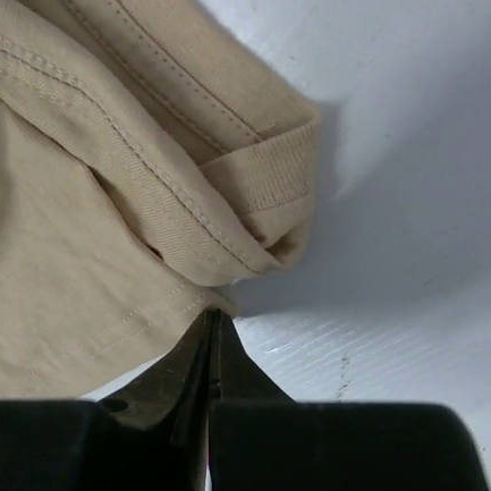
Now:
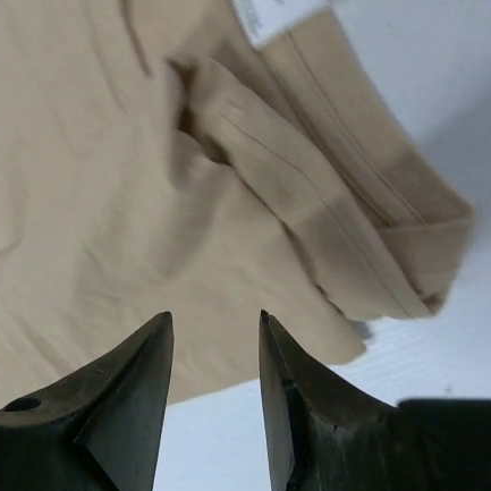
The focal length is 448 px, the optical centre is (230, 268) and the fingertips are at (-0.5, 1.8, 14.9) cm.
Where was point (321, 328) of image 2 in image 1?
[172, 299]
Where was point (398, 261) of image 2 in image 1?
[228, 198]
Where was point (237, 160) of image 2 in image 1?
out of view
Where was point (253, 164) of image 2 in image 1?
[15, 88]
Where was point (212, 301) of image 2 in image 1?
[48, 282]
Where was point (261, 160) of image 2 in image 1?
[21, 80]
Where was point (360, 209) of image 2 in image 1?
[166, 132]
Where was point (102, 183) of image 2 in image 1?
out of view
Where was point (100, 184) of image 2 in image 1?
out of view
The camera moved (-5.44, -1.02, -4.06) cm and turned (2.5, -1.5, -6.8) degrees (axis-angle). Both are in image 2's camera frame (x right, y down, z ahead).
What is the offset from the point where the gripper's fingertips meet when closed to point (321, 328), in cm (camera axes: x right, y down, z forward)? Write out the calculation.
In image 1: (172, 299)
Lens distortion: small
Corrected for the turn = (172, 299) rotated by (-2.5, 1.5, 6.8) degrees = (179, 312)
Shift in x = 179 - 321 = -142 px
Pixels from centre = 179 - 230 = -51 px
Depth = (focal length · move right - pixels from centre · move ahead) / shift = (448 · (-5.44) - (-51) · (-4.06)) / (-142) = (-2437.12 - 207.06) / (-142) = -2644.18 / (-142) = 18.6 cm
Right of the camera = (x - centre x) · depth / focal length = (321 - 230) · 18.6 / 448 = 3.8 cm
Down from the camera = (y - centre y) · depth / focal length = (328 - 268) · 18.6 / 448 = 2.5 cm
From the fingertips = (right, down, depth) - fingertips = (3.8, 2.5, 18.6) - (-0.5, 1.8, 14.9) = (4.3, 0.7, 3.7) cm
If I closed now, would that point be between the fingertips? no
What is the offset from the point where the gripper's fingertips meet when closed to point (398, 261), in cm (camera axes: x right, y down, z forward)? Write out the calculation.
In image 1: (228, 198)
Lens distortion: small
Corrected for the turn = (228, 198) rotated by (-2.5, 1.5, 6.8) degrees = (247, 219)
Shift in x = 247 - 398 = -151 px
Pixels from centre = 247 - 230 = 17 px
Depth = (focal length · move right - pixels from centre · move ahead) / shift = (448 · (-5.44) - 17 · (-4.06)) / (-151) = (-2437.12 - (-69.02)) / (-151) = -2368.1 / (-151) = 15.7 cm
Right of the camera = (x - centre x) · depth / focal length = (398 - 230) · 15.7 / 448 = 5.9 cm
Down from the camera = (y - centre y) · depth / focal length = (261 - 268) · 15.7 / 448 = -0.2 cm
From the fingertips = (right, down, depth) - fingertips = (5.9, -0.2, 15.7) - (-0.5, 1.8, 14.9) = (6.4, -2.0, 0.8) cm
If I closed now, would that point be between the fingertips? no
